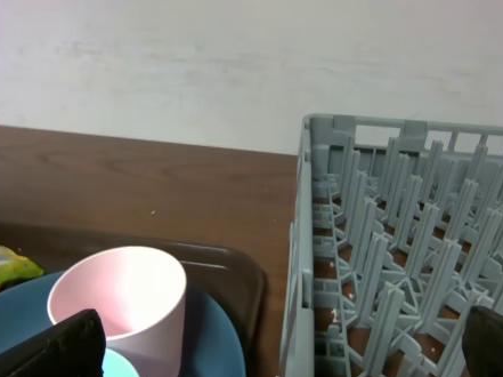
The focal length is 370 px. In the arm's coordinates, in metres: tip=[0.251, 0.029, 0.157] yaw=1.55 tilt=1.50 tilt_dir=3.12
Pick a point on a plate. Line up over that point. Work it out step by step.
Plate: at (6, 320)
Where the gripper would land: below the picture
Gap right in the picture ≈ -0.180 m
Gap up in the picture ≈ 0.112 m
Picture right, in the arm's axes = (cos(yaw), sin(yaw)) = (cos(1.55), sin(1.55)) = (0.021, 1.000)
Picture up, in the arm's axes = (-sin(yaw), cos(yaw)) = (-1.000, 0.021)
Move = gap right × picture right + gap up × picture up = -0.180 × (0.021, 1.000) + 0.112 × (-1.000, 0.021) = (-0.116, -0.178) m
Goal = tip + move = (0.251, 0.029) + (-0.116, -0.178) = (0.135, -0.149) m
Length of the move = √((-0.116)² + (-0.178)²) = 0.212 m
Lined up to begin with (within 0.02 m)? 0.212 ≥ 0.02, so no
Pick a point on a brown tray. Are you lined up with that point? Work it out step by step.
Brown tray: at (224, 272)
Where the gripper would land: below the picture
Gap right in the picture ≈ -0.045 m
Gap up in the picture ≈ 0.215 m
Picture right, in the arm's axes = (cos(yaw), sin(yaw)) = (cos(1.55), sin(1.55)) = (0.021, 1.000)
Picture up, in the arm's axes = (-sin(yaw), cos(yaw)) = (-1.000, 0.021)
Move = gap right × picture right + gap up × picture up = -0.045 × (0.021, 1.000) + 0.215 × (-1.000, 0.021) = (-0.216, -0.040) m
Goal = tip + move = (0.251, 0.029) + (-0.216, -0.040) = (0.035, -0.011) m
Length of the move = √((-0.216)² + (-0.040)²) = 0.220 m
Lined up (within 0.02 m)? 0.220 ≥ 0.02, so no
